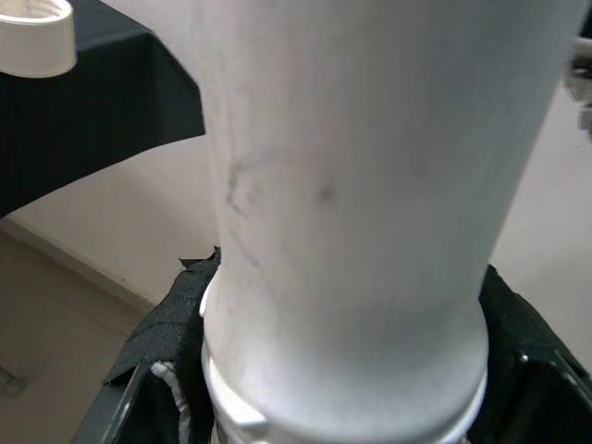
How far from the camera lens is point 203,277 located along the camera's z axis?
7.8cm

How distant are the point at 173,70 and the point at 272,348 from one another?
1.158ft

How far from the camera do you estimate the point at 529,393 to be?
6.1 cm

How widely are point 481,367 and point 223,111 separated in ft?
0.194

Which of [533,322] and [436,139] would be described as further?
[533,322]

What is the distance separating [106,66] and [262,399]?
0.331 metres

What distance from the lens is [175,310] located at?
0.226 ft

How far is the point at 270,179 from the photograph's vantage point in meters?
0.050

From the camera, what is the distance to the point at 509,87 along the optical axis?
0.044m

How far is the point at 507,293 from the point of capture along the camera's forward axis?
0.240 ft

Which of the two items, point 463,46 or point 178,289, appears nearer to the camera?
point 463,46

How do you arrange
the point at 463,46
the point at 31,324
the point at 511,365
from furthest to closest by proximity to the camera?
the point at 31,324 → the point at 511,365 → the point at 463,46

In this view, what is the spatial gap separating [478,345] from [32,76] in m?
0.312

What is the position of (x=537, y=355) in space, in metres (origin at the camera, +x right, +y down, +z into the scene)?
(0.039, 0.022, 0.060)

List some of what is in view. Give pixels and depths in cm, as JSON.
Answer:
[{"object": "leg", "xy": [361, 232], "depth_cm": 5.1}]

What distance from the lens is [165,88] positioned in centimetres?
35.5

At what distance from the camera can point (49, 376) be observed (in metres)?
0.772

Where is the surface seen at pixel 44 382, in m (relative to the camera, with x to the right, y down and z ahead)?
(-0.523, 0.336, 0.766)
